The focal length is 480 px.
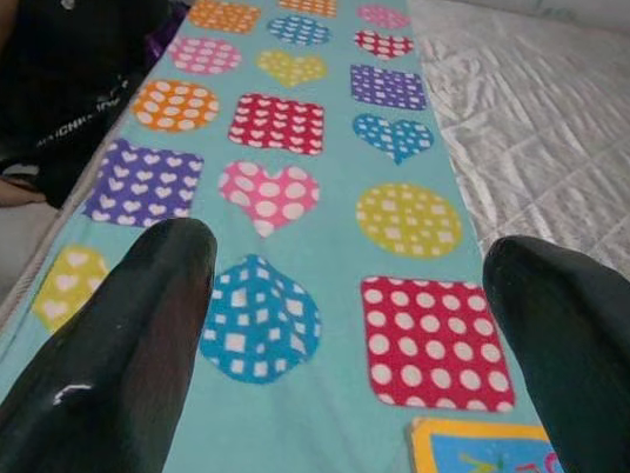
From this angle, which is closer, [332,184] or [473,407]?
[473,407]

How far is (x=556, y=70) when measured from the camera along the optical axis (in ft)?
3.34

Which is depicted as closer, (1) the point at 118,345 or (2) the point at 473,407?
(1) the point at 118,345

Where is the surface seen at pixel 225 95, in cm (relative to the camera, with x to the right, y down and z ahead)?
(-13.7, -21.5, 72.8)

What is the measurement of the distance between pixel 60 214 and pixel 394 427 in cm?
39.9

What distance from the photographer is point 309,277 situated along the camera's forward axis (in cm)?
50.0

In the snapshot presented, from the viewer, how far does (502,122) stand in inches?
31.72

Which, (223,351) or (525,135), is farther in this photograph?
(525,135)

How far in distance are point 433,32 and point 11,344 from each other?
39.46 inches

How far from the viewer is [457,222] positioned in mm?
597

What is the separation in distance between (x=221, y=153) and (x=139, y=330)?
583mm

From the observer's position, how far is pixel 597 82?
997 mm

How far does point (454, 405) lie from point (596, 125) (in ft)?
2.22

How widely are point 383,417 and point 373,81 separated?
0.61 metres

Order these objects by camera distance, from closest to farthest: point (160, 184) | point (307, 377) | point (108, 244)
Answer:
point (307, 377) < point (108, 244) < point (160, 184)

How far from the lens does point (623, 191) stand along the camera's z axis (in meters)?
0.71

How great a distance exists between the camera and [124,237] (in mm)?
500

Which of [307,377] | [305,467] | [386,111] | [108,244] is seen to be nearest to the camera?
[305,467]

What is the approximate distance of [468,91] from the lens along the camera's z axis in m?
0.87

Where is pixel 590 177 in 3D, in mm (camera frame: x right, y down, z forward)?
(421, -91, 721)

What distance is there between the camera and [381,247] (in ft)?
1.79

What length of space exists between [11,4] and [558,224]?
36.70 inches

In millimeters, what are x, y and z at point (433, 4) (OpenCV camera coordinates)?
(304, -596, 1204)
